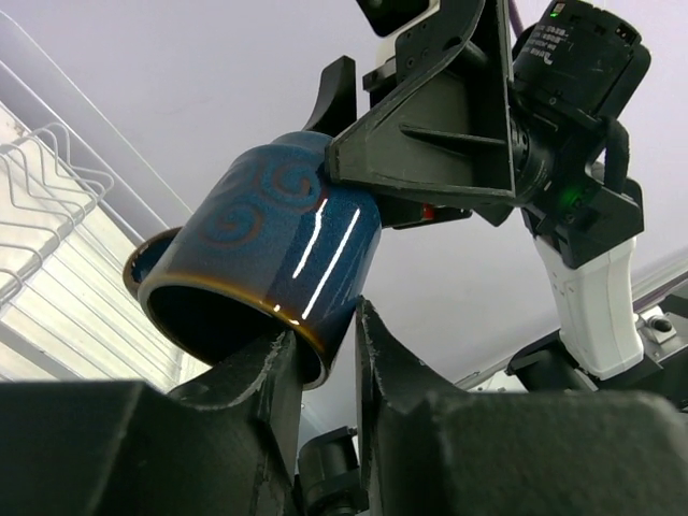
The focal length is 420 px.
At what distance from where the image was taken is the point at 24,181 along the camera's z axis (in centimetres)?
45.8

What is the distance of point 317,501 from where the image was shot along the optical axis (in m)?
0.408

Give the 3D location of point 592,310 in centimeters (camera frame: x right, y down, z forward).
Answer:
(20.0, 4.0, 34.3)

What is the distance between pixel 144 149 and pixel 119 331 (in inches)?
10.82

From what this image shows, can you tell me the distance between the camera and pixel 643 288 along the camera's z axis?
74.7 cm

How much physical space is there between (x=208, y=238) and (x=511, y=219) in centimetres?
64.1

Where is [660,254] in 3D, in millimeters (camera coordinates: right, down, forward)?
(553, -13, 739)

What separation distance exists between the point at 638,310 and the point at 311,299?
2.732 ft

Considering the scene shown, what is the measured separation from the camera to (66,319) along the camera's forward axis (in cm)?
40.4

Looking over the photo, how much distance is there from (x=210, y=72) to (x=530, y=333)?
0.694 metres

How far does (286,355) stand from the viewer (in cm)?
10.0

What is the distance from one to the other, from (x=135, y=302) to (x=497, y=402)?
0.558m

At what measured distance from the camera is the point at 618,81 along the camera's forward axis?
239 millimetres

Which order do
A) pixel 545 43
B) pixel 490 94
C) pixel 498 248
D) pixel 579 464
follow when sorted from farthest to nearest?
pixel 498 248 > pixel 545 43 > pixel 490 94 > pixel 579 464

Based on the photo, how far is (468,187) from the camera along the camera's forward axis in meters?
0.160

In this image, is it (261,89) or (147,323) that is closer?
(147,323)

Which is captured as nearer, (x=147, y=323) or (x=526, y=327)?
(x=147, y=323)

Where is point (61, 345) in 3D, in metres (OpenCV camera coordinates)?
(-0.268, 0.078, 0.384)

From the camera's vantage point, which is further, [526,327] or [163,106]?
[526,327]

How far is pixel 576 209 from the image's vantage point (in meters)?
0.265

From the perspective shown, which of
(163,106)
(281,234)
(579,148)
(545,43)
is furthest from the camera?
(163,106)

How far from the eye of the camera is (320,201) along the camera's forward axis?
0.429 feet

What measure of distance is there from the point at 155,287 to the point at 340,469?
0.374 m
